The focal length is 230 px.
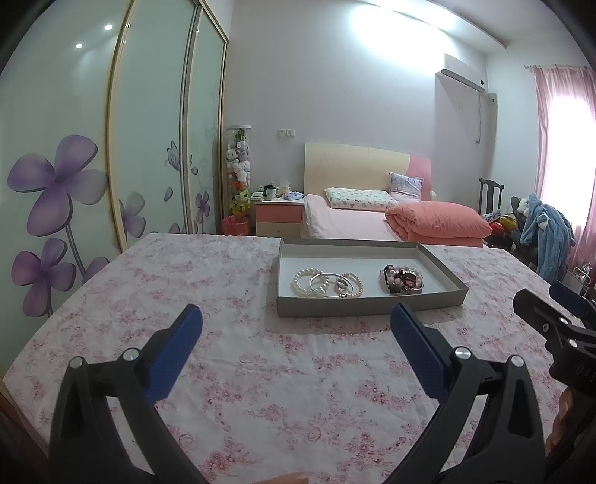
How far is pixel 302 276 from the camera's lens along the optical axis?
1.324 feet

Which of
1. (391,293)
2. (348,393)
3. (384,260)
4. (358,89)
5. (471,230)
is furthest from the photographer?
(358,89)

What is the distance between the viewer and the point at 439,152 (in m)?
2.231

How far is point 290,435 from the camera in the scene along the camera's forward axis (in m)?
0.149

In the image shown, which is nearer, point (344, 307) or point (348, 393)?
point (348, 393)

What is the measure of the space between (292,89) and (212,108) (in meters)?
0.843

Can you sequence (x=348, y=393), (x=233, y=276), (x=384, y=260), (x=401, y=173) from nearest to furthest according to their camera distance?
1. (x=348, y=393)
2. (x=233, y=276)
3. (x=384, y=260)
4. (x=401, y=173)

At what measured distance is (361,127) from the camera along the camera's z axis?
7.033 feet

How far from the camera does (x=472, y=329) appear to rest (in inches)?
10.33

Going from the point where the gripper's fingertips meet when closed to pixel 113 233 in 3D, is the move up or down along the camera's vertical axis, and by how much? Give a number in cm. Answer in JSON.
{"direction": "up", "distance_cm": 7.2}

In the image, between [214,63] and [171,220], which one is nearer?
[171,220]

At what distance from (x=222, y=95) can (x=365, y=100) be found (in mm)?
1514

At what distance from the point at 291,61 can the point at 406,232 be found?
2046mm

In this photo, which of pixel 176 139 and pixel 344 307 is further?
pixel 176 139

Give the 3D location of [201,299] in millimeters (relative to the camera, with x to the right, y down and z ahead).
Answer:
(-148, 87, 325)

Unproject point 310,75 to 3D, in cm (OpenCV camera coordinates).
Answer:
(14.1, -174.4, 191.4)

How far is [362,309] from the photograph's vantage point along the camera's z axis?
30.4 centimetres

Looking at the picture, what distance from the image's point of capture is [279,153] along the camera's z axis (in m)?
2.236

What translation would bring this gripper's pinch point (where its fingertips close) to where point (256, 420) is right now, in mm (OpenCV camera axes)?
(-37, 129, 32)

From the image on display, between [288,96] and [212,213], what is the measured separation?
1.428m

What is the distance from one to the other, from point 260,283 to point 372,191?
7.010 ft

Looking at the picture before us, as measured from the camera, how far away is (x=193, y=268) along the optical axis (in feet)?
1.340

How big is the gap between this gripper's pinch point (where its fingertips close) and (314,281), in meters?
0.265

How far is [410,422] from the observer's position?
0.152m

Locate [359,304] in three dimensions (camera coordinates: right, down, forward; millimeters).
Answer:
(86, 84, 299)

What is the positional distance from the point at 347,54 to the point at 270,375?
108.81 inches

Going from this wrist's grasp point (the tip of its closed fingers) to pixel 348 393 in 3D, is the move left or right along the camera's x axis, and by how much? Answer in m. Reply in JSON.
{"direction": "right", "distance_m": 0.053}
